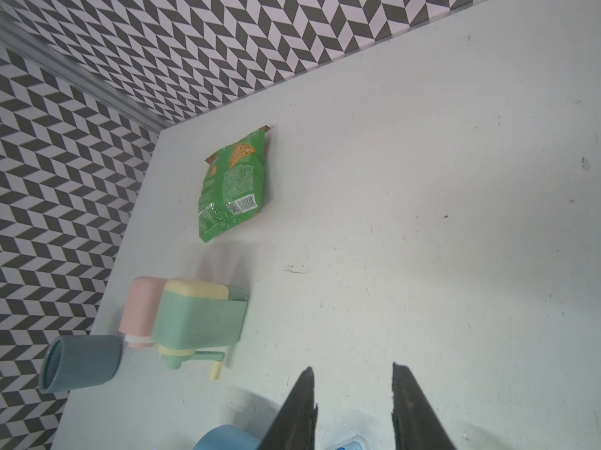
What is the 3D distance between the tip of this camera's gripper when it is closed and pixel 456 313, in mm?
143

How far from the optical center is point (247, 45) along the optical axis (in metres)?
0.41

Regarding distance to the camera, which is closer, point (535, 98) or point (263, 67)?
point (535, 98)

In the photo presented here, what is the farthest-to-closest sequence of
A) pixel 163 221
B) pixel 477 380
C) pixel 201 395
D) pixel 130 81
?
pixel 130 81 > pixel 163 221 > pixel 201 395 > pixel 477 380

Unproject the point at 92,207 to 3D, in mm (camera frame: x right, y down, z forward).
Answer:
(-441, -34, 608)

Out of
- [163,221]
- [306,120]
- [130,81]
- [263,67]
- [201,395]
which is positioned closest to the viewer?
[201,395]

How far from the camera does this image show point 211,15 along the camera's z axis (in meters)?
0.38

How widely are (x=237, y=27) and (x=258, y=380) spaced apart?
0.44 metres

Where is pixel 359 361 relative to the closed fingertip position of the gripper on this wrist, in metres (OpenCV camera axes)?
(0.037, 0.061, 0.128)

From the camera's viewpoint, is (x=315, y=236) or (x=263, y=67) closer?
(x=315, y=236)

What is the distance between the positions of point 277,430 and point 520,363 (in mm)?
188

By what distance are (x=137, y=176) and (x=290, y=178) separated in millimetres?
503

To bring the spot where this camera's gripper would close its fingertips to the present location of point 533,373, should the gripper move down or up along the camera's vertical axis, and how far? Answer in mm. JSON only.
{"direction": "down", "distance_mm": 40}

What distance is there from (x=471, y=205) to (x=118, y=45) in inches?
23.99

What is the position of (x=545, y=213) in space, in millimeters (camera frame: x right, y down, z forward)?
(188, -8, 171)

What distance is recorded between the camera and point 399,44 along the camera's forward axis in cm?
31.6

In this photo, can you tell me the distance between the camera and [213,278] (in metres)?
0.37

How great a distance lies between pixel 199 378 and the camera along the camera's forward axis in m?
0.33

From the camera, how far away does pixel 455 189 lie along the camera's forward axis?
8.52 inches

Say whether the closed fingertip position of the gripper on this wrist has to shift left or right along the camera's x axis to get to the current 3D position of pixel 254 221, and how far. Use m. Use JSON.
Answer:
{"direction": "left", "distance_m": 0.078}

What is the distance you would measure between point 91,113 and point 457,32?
2.339ft

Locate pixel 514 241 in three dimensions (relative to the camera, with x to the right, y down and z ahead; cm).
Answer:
(16.8, 1.2, 17.7)

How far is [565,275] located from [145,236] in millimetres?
618

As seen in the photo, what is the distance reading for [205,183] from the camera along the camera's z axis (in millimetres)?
392

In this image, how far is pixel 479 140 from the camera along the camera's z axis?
0.22m

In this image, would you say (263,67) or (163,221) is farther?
(163,221)

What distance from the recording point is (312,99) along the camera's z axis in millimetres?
371
